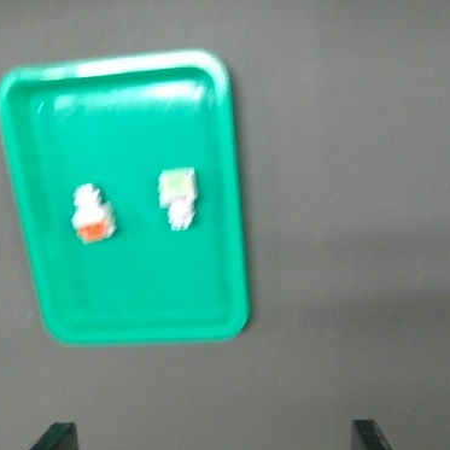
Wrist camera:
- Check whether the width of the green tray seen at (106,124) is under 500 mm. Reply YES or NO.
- YES.
